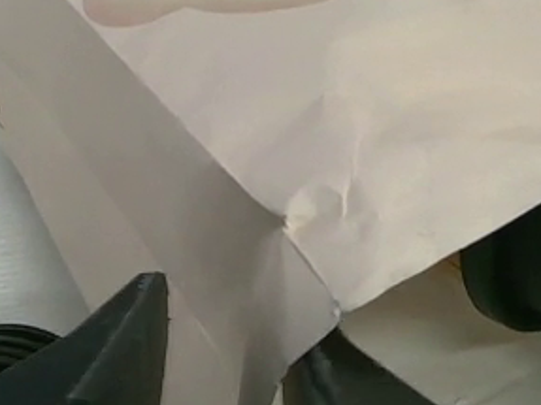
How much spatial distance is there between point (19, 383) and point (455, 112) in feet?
0.278

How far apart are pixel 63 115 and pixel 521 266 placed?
0.130m

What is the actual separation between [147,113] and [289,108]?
1.24 inches

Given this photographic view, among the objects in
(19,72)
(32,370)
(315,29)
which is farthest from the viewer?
(19,72)

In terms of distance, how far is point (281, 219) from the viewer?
11.3cm

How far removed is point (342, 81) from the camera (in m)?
0.138

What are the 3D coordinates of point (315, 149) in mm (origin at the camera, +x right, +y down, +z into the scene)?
(8, -9, 125)

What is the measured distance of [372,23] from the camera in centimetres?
15.2

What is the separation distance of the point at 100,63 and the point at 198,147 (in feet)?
0.157

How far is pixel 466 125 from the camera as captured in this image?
0.421 ft

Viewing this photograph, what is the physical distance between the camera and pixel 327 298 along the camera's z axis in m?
0.105

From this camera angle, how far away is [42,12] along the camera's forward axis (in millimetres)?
195

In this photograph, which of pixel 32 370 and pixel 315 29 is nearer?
pixel 32 370

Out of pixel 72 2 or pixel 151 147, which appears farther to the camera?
pixel 72 2

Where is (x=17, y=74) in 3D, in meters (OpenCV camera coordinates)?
(-0.081, -0.041, 0.235)

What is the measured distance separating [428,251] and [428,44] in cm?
5.4

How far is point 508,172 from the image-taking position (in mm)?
120

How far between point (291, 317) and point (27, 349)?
0.609 ft

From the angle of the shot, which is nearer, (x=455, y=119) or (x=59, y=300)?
(x=455, y=119)

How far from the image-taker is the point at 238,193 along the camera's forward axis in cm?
12.2

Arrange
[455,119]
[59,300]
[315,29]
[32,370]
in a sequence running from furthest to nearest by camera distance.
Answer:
[59,300]
[315,29]
[455,119]
[32,370]

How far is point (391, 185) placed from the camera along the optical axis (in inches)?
4.67

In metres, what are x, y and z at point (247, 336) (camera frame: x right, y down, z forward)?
(-0.004, 0.024, 0.130)
